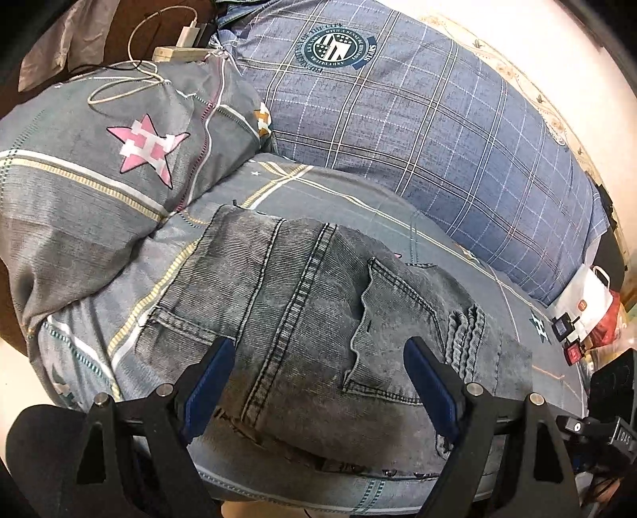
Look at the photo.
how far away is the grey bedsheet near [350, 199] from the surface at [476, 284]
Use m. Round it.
It's about 0.26 m.
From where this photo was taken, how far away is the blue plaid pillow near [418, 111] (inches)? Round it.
Somewhere near 15 in.
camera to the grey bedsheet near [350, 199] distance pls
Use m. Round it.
The grey bedsheet near [350, 199] sits about 0.38 m away.
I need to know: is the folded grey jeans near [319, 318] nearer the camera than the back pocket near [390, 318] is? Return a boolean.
true
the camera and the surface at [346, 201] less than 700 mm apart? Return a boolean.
true
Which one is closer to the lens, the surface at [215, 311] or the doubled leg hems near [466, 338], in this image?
the surface at [215, 311]
